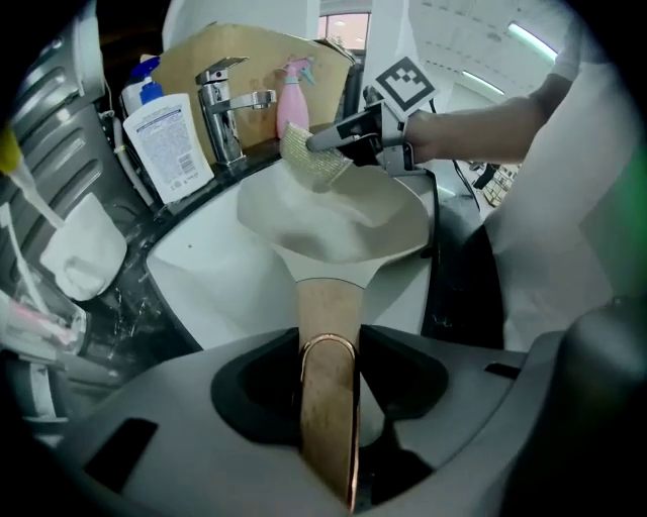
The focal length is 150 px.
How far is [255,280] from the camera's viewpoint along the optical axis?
0.180m

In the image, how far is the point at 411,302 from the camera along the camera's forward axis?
15.1 cm

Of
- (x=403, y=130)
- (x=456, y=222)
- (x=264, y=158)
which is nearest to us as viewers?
(x=403, y=130)

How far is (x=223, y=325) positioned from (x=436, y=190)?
1.237 feet

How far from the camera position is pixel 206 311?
14.9cm

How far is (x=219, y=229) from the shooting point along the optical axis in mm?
210

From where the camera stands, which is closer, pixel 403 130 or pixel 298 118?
pixel 403 130

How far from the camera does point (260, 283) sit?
17.8 cm

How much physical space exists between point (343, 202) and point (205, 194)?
0.262 meters

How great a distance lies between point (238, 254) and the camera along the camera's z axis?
19.9 cm

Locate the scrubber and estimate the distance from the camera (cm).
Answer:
(308, 154), 22.7 cm

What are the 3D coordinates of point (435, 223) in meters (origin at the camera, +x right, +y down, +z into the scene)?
(0.151, -0.044, 0.182)

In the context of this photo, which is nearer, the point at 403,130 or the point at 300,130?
the point at 403,130

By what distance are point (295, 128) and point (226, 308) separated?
27.1cm

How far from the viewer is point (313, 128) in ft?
1.395

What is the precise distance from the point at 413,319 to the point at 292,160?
11.91 inches

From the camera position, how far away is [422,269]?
6.84 inches

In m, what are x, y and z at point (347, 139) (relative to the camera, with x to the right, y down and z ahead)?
(0.030, -0.160, 0.181)
